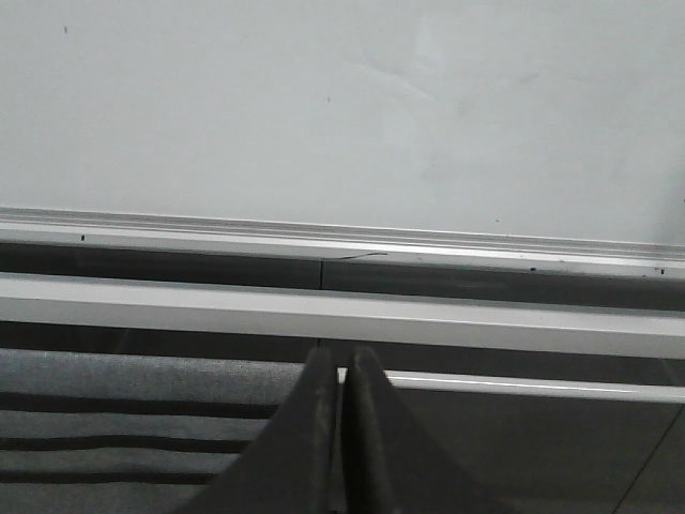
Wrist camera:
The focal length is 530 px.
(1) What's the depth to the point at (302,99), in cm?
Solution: ~22.1 cm.
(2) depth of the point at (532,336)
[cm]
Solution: ~29.0 cm.
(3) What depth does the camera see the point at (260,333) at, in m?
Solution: ~0.296 m.
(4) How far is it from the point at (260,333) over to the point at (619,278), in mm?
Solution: ~190 mm.
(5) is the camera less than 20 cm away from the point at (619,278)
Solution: Nope.
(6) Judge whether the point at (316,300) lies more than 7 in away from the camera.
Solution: Yep.
